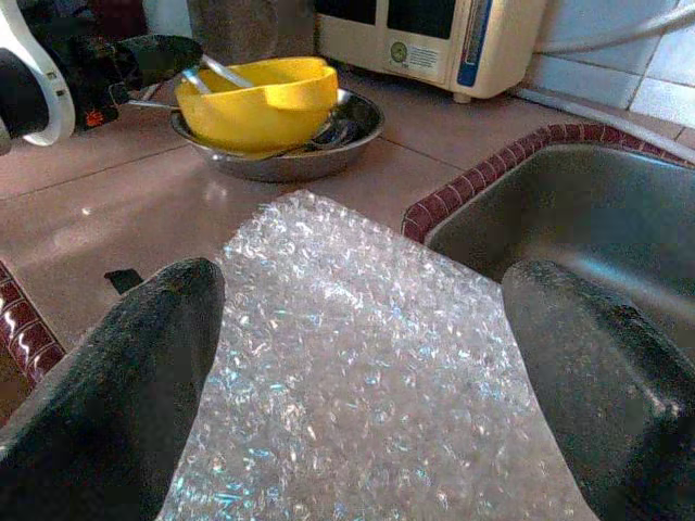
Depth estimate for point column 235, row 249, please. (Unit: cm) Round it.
21 centimeters
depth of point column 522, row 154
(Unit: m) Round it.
0.39 meters
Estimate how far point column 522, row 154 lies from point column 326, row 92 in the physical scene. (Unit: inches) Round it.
8 inches
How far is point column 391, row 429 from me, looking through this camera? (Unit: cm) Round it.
14 centimeters
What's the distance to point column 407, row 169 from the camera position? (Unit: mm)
340 millimeters
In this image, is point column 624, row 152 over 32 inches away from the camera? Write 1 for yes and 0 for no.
0
